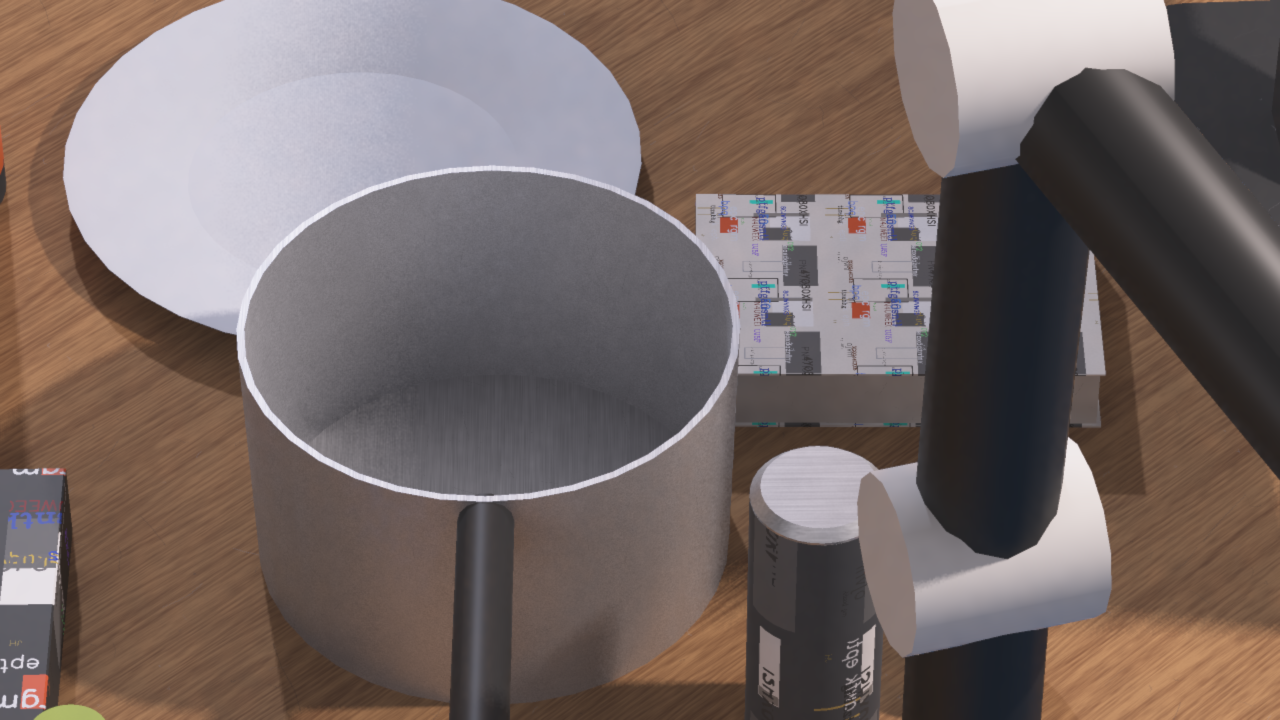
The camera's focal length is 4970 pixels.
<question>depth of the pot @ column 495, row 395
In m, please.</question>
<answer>2.11 metres.</answer>
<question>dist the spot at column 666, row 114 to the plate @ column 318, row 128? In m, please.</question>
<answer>0.16 metres.</answer>
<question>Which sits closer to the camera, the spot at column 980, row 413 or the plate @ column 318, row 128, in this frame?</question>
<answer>The spot at column 980, row 413.</answer>
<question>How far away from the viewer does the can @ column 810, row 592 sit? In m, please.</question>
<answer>1.88 metres.</answer>
